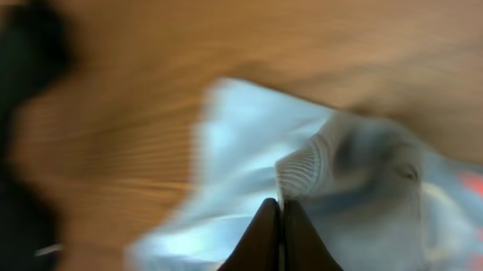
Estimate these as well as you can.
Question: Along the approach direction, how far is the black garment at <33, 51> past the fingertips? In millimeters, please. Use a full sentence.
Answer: Only counting the approach direction, the black garment at <33, 51> is forward of the fingertip plane by 221 mm.

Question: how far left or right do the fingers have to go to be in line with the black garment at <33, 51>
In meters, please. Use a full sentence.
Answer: I need to move sideways to line up with the black garment at <33, 51>, and the move is 0.256 m left.

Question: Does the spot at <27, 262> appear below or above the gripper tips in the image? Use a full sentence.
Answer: The spot at <27, 262> appears below the gripper tips in the image.

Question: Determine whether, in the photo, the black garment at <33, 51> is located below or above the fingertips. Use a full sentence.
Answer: In the photo, the black garment at <33, 51> is above the fingertips.

